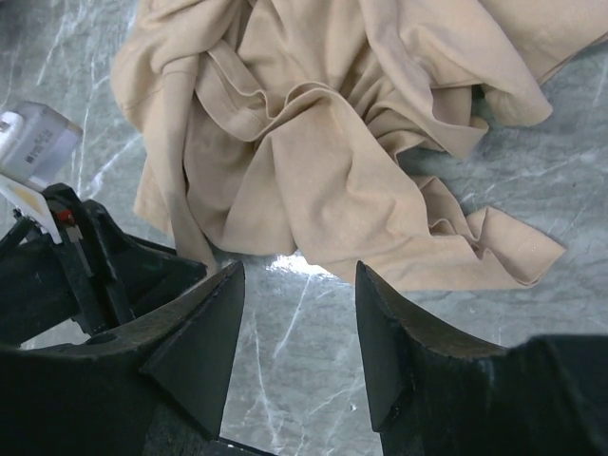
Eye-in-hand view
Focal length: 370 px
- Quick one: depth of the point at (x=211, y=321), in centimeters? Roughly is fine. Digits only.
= 10
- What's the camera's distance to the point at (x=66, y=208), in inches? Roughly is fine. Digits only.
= 9
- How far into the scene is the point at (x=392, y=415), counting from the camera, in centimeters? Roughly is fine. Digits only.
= 8
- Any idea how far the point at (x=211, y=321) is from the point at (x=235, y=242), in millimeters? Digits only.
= 193
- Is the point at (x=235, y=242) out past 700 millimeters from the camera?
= No
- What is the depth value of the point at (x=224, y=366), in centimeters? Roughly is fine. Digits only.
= 12
